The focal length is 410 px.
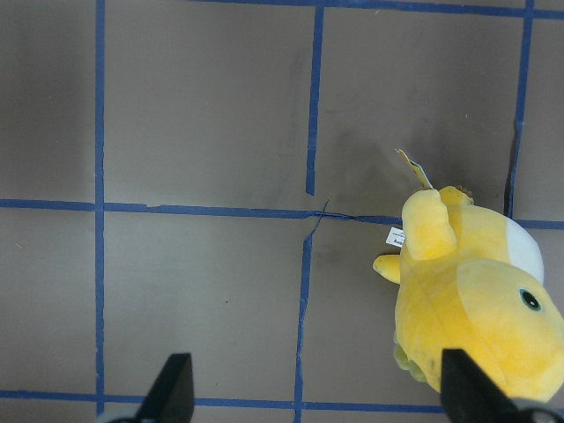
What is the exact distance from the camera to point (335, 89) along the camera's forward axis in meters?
0.457

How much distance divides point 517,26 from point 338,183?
0.263 metres

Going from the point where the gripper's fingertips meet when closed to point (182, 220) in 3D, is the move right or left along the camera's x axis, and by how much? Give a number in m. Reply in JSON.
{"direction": "left", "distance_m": 0.127}

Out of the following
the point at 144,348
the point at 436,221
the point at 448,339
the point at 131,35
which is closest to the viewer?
the point at 448,339

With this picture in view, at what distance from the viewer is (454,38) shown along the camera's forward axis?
0.452 m

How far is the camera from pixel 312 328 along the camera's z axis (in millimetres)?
483

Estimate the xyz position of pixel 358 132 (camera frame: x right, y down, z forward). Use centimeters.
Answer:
(8.5, -9.1, 46.2)

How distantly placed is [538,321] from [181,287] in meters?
0.356

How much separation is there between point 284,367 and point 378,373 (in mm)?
113

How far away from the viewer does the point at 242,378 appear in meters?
0.489

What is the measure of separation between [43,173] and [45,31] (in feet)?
0.514

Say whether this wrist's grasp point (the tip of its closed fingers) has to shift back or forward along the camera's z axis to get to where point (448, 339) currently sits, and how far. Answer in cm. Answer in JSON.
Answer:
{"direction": "forward", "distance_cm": 11.6}

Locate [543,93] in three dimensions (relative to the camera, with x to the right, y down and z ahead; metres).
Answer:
(0.293, -0.134, 0.458)

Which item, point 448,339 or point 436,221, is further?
point 436,221

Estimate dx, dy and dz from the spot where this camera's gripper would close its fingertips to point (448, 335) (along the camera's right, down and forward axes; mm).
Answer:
(100, 25, 116)

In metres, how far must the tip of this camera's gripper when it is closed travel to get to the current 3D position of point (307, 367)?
0.351

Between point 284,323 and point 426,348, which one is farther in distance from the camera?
point 284,323

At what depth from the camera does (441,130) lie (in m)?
0.462

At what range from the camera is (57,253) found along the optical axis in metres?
0.473

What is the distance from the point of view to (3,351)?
0.484 m

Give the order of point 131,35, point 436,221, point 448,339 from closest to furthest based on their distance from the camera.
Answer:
1. point 448,339
2. point 436,221
3. point 131,35

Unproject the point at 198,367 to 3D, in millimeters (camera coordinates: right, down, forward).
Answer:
(-101, 184, 487)

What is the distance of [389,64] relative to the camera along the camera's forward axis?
0.455 meters

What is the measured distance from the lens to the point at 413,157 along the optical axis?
465 millimetres

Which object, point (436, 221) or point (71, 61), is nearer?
point (436, 221)

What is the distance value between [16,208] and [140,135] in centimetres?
16.8

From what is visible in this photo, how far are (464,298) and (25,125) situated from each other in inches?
18.86
